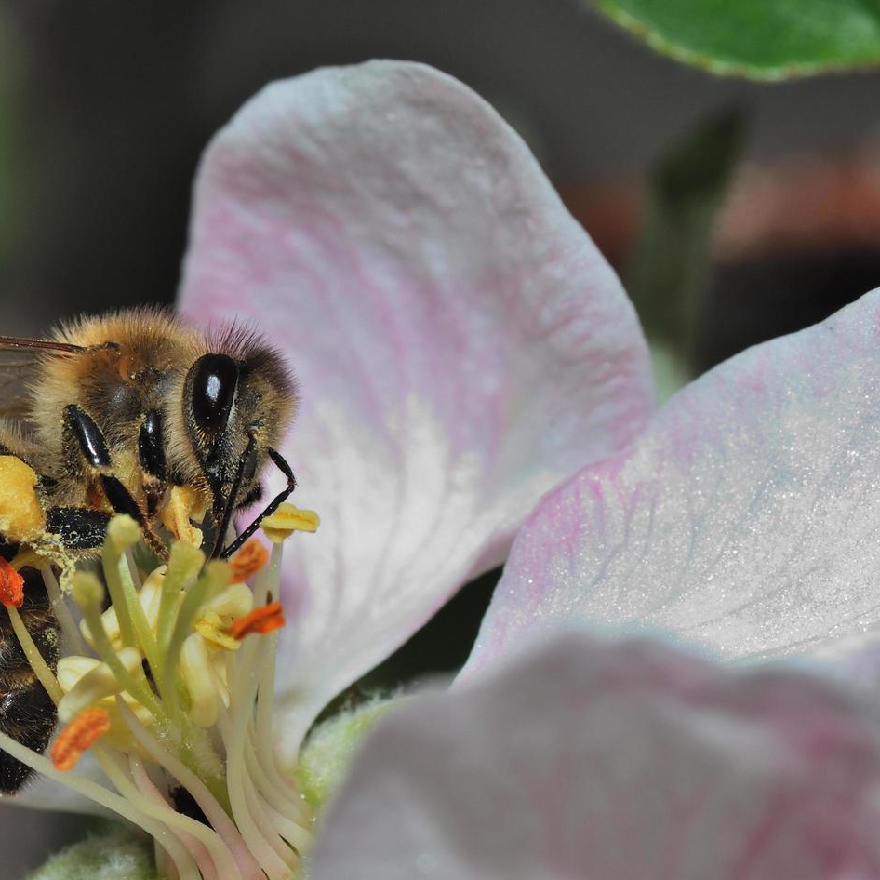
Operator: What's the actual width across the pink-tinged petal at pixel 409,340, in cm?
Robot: 1.3 cm
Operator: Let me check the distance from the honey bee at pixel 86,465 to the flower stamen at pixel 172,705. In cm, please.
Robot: 0.7 cm
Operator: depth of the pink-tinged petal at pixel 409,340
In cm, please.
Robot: 8.0 cm
